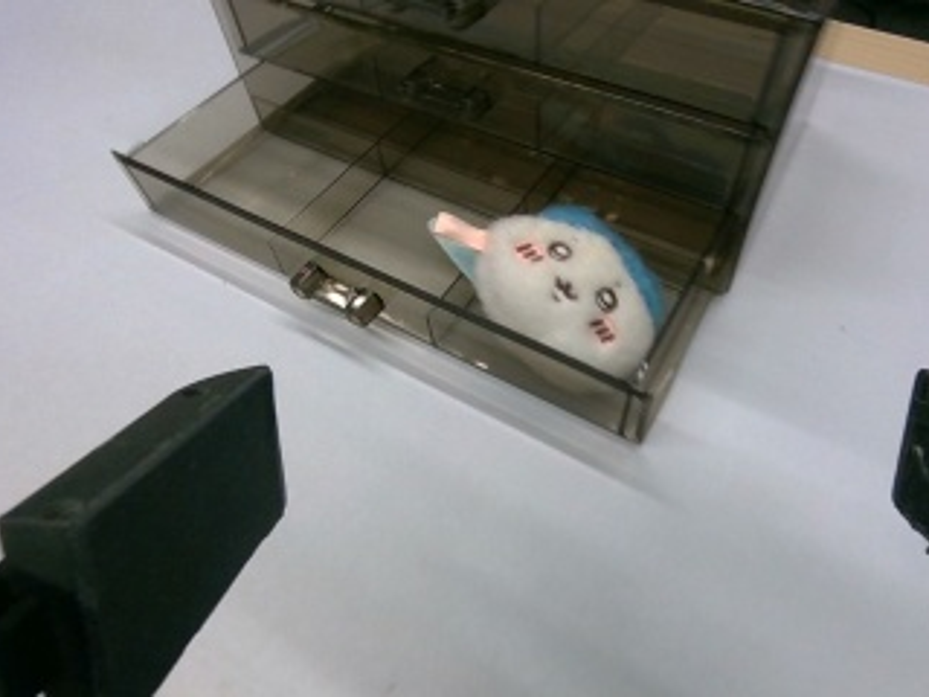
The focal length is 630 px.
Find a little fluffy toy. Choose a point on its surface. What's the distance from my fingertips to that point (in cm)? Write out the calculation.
Where the fingertips would meet: at (580, 384), depth ≈ 11.2 cm
Little fluffy toy: at (564, 280), depth ≈ 19.2 cm
Forward = object depth − fingertip depth = 19.2 − 11.2 = 8.0 cm
Right of the fingertips ≈ 0.2 cm
Down from the fingertips ≈ -2.7 cm
Total distance = √(forward² + right² + down²) = √(8.0² + 0.2² + (-2.7)²) = 8.4 cm
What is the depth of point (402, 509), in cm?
19.0
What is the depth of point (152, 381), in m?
0.217
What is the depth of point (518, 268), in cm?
19.4
